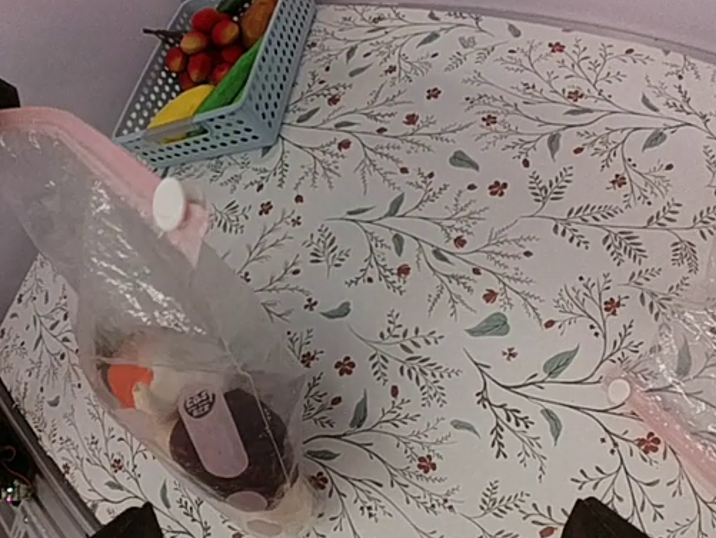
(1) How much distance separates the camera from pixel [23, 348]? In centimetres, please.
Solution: 57.8 centimetres
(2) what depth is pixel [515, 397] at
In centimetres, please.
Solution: 33.5 centimetres
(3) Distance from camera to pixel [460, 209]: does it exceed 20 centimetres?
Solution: yes
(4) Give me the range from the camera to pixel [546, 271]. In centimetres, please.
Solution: 36.5 centimetres
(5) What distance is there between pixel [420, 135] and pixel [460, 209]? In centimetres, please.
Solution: 9.9 centimetres
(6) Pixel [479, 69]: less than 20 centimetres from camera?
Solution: no
